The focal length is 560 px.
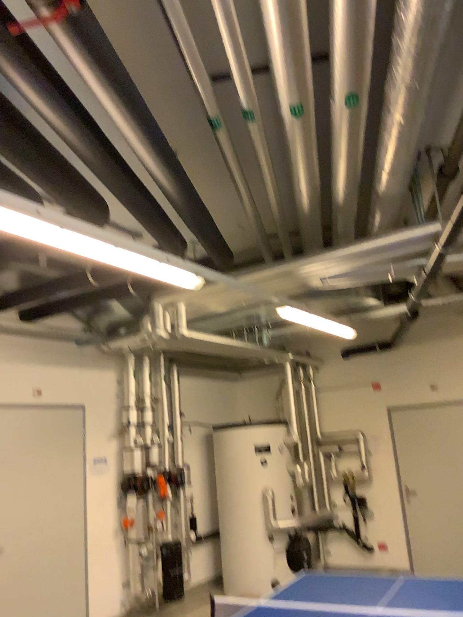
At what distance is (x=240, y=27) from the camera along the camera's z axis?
247cm

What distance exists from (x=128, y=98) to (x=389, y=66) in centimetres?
130

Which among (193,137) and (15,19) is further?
(193,137)

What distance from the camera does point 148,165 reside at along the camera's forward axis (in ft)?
8.89

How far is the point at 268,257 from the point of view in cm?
461

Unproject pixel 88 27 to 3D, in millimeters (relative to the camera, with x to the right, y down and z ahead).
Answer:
(-507, -998, 1966)

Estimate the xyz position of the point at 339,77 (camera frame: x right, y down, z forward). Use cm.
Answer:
(49, -105, 252)

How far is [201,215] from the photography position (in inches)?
132

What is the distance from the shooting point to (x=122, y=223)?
3.04 m

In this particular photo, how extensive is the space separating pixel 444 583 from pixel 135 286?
118 inches

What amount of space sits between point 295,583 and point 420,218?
2.67 m

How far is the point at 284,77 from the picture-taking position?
8.21 feet

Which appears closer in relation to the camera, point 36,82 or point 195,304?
point 36,82

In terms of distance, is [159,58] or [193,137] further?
[193,137]

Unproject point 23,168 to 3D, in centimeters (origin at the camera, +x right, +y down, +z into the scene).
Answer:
(-95, -64, 254)

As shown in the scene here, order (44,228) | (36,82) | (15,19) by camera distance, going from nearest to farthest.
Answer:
(15,19) < (36,82) < (44,228)

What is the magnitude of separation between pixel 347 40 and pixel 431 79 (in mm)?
993

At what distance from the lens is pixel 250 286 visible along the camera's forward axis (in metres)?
4.83

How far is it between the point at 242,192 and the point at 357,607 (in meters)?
2.61

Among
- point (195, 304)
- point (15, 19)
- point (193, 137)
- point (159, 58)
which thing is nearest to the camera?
point (15, 19)

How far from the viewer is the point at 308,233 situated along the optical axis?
14.6 ft

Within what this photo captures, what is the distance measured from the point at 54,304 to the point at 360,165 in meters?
2.88

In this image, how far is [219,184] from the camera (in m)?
4.03
